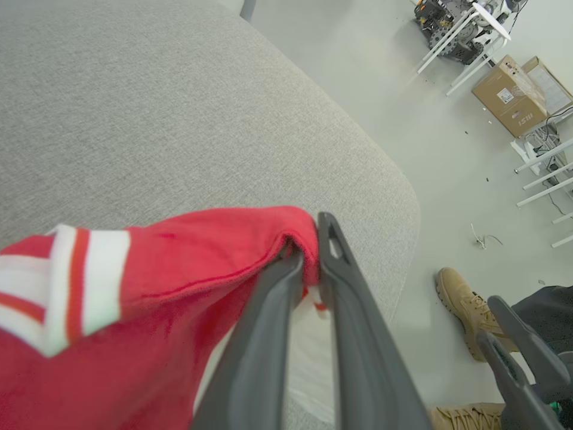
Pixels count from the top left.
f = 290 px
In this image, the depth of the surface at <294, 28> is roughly 137.6 centimetres.
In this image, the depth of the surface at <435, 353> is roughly 77.8 centimetres.
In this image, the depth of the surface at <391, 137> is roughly 128.3 centimetres.
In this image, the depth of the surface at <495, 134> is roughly 195.7 centimetres.
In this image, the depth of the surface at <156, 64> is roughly 30.1 centimetres.
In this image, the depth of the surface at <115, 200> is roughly 21.5 centimetres.
